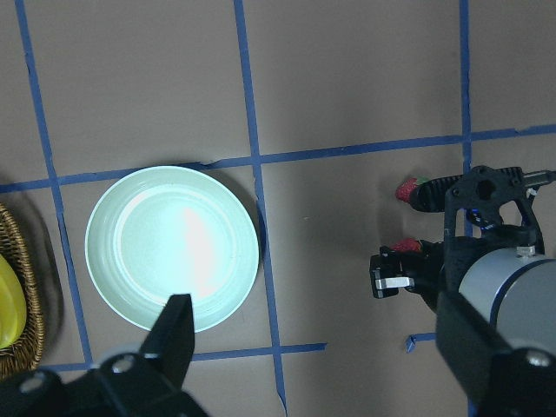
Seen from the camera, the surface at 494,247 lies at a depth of 28.2 centimeters.
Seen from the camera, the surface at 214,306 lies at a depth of 48.1 centimeters.
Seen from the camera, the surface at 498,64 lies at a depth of 43.9 centimeters.
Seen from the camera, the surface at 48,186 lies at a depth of 47.2 centimeters.
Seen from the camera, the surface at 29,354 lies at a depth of 47.8 centimeters.
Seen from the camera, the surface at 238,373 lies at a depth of 51.3 centimeters.
